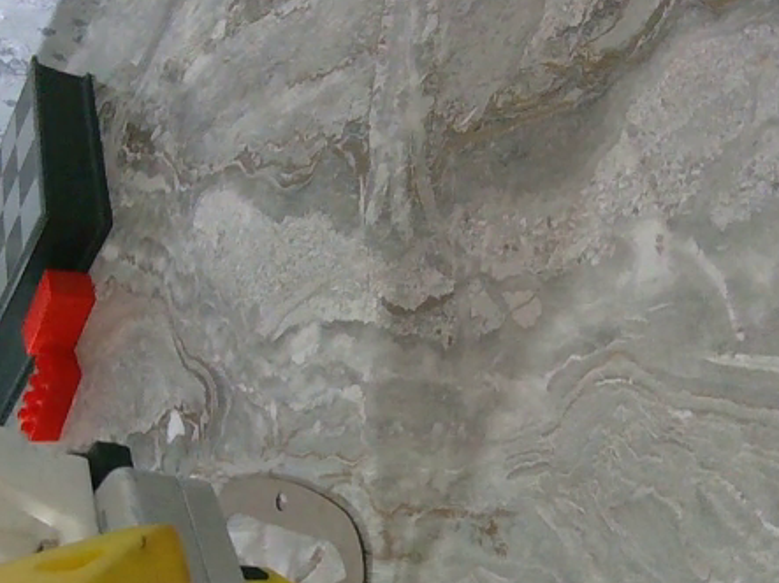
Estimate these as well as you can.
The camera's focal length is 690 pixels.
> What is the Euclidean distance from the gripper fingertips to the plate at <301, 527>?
216 millimetres
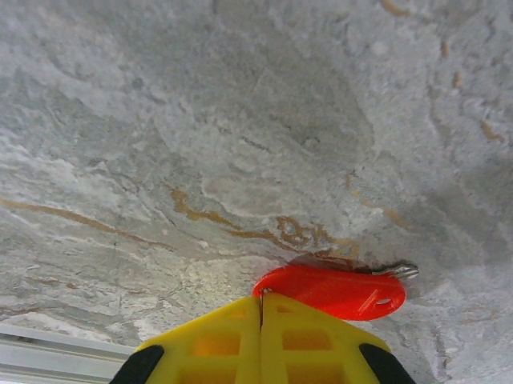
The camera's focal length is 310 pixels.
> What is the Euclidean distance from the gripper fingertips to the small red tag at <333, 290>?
23 millimetres
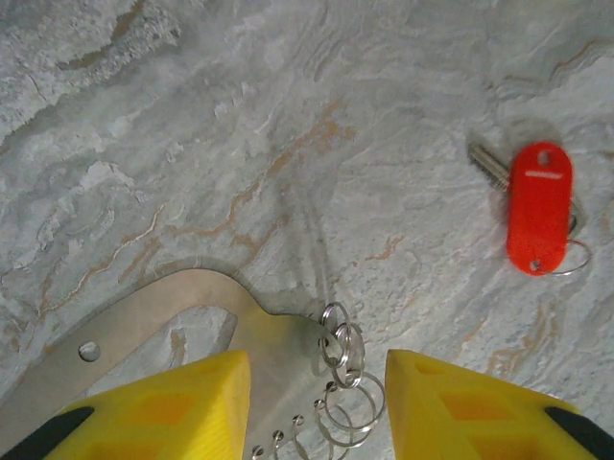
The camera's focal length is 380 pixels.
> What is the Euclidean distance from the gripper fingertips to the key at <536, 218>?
99 millimetres
